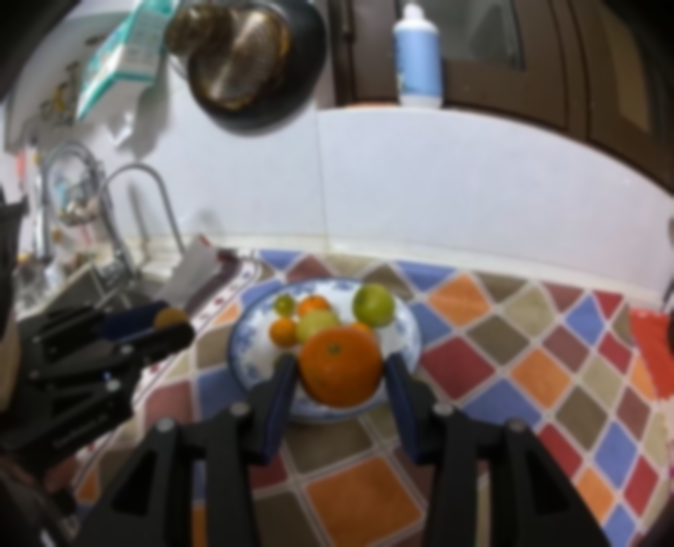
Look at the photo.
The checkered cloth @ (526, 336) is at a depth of 26.6 centimeters.
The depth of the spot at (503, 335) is 27.3 centimeters.
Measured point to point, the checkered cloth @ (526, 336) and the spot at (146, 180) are 75.0 centimeters apart.
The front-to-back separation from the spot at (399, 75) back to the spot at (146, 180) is 18.6 centimeters.
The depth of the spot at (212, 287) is 40.0 centimeters.
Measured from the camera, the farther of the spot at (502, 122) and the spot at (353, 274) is the spot at (353, 274).
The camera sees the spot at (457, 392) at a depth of 22.2 centimeters.
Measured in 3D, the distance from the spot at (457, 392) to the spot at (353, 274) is 21.4 centimeters.
